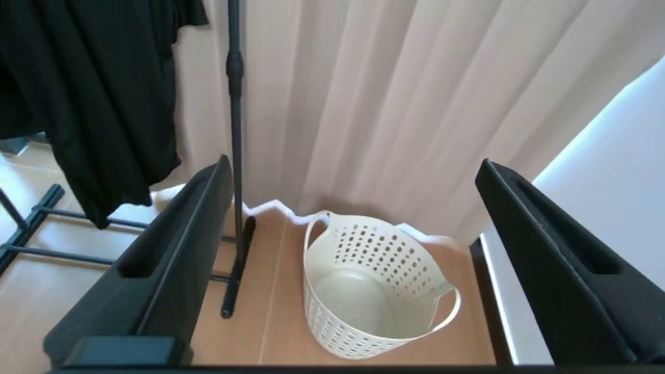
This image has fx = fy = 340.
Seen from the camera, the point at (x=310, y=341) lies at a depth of 1.079 m.
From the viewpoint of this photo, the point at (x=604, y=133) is 0.811 m away.
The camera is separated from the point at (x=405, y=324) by 1.113 m.
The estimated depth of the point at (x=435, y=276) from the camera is 1.055 m.
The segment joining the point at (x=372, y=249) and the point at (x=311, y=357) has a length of 0.412 m.
